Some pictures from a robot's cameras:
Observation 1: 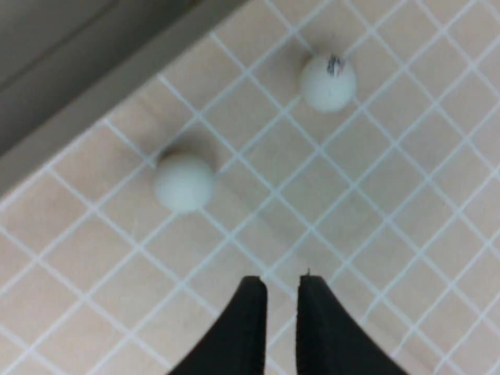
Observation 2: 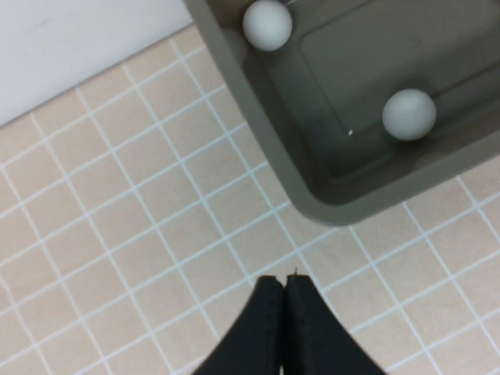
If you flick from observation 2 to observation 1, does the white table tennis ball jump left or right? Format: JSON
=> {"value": "left"}
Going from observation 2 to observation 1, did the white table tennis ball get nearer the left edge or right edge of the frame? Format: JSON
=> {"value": "left edge"}
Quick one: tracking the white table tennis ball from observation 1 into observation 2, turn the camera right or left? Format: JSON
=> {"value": "right"}
